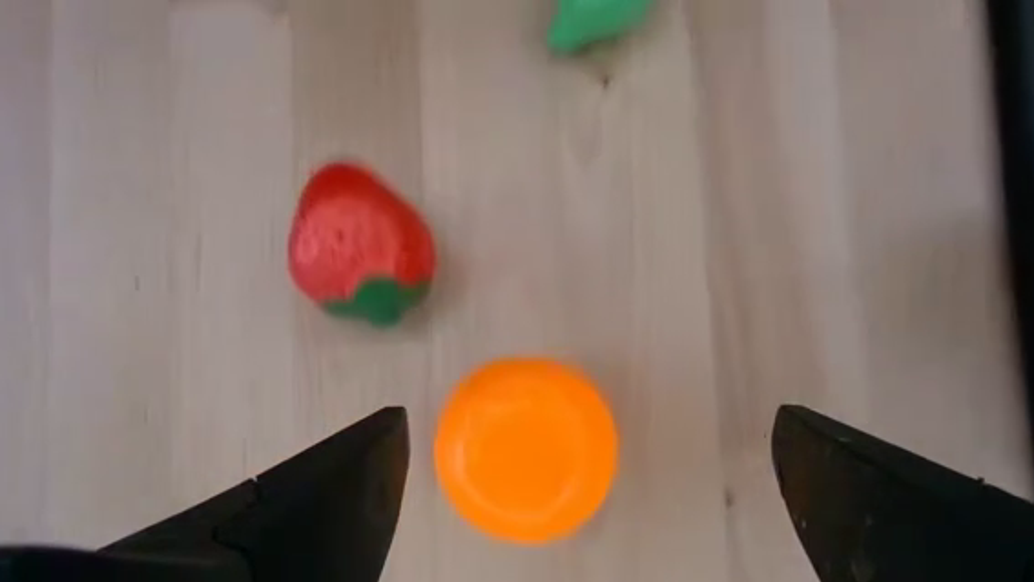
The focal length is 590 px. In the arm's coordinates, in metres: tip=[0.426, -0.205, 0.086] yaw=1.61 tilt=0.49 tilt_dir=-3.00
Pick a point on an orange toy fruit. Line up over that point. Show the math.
Orange toy fruit: pixel (526, 449)
Spot straight below the gripper: (573, 431)
Gap right in the picture ~ -0.012 m
Gap up in the picture ~ -0.005 m
Picture right, in the arm's axes = (cos(yaw), sin(yaw)) = (cos(1.61), sin(1.61)) = (-0.039, 0.999)
Picture up, in the arm's axes = (-sin(yaw), cos(yaw)) = (-0.999, -0.039)
Move = gap right * picture right + gap up * picture up = -0.012 * (-0.039, 0.999) + (-0.005) * (-0.999, -0.039) = (0.005, -0.012) m
Goal = tip + move = (0.426, -0.205) + (0.005, -0.012) = (0.431, -0.217) m
Length of the move = sqrt(0.005**2 + (-0.012)**2) = 0.013 m
Lined up to begin with (within 0.02 m)? 0.013 < 0.02, so yes
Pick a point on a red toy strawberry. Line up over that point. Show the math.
Red toy strawberry: pixel (358, 245)
Spot straight below the gripper: (573, 431)
Gap right in the picture ~ -0.058 m
Gap up in the picture ~ 0.050 m
Picture right, in the arm's axes = (cos(yaw), sin(yaw)) = (cos(1.61), sin(1.61)) = (-0.039, 0.999)
Picture up, in the arm's axes = (-sin(yaw), cos(yaw)) = (-0.999, -0.039)
Move = gap right * picture right + gap up * picture up = -0.058 * (-0.039, 0.999) + 0.050 * (-0.999, -0.039) = (-0.048, -0.060) m
Goal = tip + move = (0.426, -0.205) + (-0.048, -0.060) = (0.378, -0.265) m
Length of the move = sqrt((-0.048)**2 + (-0.060)**2) = 0.077 m
Lined up to begin with (within 0.02 m)? 0.077 >= 0.02, so no
